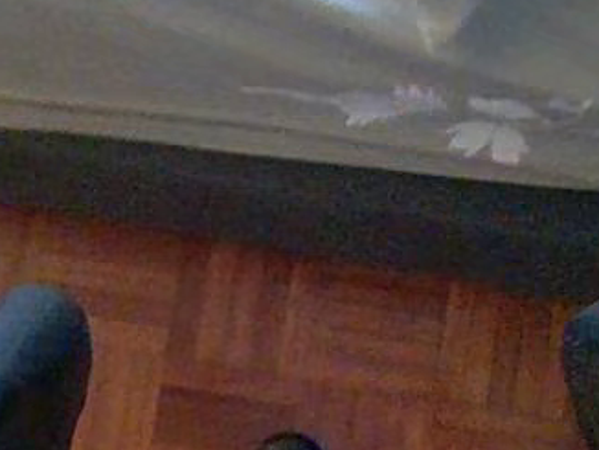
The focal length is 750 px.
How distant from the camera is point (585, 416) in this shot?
0.327 ft

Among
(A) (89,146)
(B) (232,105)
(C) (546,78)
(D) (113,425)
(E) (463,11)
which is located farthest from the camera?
(D) (113,425)

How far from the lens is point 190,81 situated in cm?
34.1

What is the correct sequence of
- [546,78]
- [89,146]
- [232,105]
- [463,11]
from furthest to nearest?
[89,146] > [232,105] > [546,78] > [463,11]

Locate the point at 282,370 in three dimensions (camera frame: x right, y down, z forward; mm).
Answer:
(-16, 131, 665)

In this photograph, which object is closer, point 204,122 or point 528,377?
point 204,122

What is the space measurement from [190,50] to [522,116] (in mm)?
151

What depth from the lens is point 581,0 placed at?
27.0 centimetres

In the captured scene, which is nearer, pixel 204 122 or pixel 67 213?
pixel 204 122

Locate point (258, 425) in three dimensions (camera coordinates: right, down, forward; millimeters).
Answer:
(-37, 180, 655)

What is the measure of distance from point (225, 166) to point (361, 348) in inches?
11.76

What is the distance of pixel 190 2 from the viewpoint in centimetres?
28.8

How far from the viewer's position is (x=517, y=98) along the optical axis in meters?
0.33

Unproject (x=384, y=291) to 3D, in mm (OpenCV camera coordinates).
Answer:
(77, 61, 680)

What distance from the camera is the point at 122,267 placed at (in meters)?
0.66

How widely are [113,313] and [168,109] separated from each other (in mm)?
331

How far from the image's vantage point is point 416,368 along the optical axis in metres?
0.67

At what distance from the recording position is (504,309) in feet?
2.24

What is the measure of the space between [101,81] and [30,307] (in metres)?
0.28

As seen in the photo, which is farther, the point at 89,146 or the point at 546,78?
the point at 89,146

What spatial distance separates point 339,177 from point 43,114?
16.4 cm

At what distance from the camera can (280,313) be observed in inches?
26.44

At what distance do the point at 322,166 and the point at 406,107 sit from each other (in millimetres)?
93
